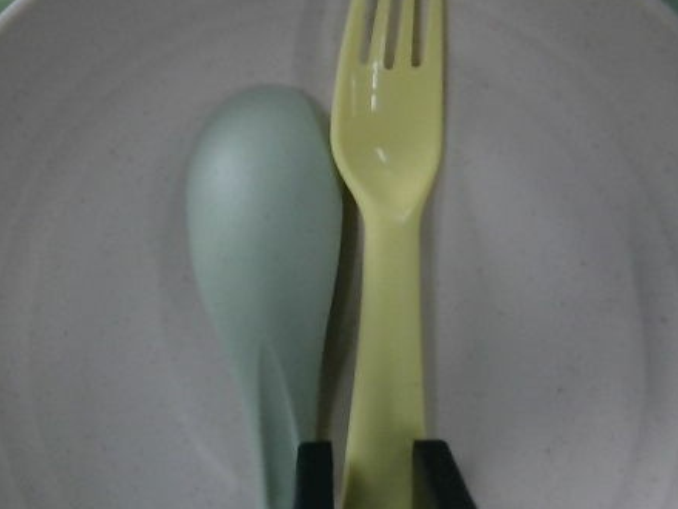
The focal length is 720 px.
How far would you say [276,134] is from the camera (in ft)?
0.521

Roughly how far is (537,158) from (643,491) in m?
0.077

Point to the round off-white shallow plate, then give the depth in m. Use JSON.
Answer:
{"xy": [592, 320], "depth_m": 0.162}

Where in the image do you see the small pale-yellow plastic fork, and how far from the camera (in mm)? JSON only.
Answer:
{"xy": [387, 167], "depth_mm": 161}

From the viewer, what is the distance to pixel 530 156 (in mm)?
161

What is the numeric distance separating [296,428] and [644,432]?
0.253ft

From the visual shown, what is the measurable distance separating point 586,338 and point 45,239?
0.421ft

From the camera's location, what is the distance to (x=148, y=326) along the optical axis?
173mm

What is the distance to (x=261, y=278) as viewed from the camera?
6.16 inches

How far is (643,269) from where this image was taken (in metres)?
0.158

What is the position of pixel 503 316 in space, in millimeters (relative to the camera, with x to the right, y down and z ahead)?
(37, 14, 165)

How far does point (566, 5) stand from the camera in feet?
0.484

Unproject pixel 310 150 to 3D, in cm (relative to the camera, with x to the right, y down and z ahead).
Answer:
(-0.6, -2.3, 16.0)

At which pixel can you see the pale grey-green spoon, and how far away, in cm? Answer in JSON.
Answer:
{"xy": [262, 246], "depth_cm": 15.5}

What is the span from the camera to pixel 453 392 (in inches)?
6.55

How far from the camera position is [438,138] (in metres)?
0.160

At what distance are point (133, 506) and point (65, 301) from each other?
0.053 metres
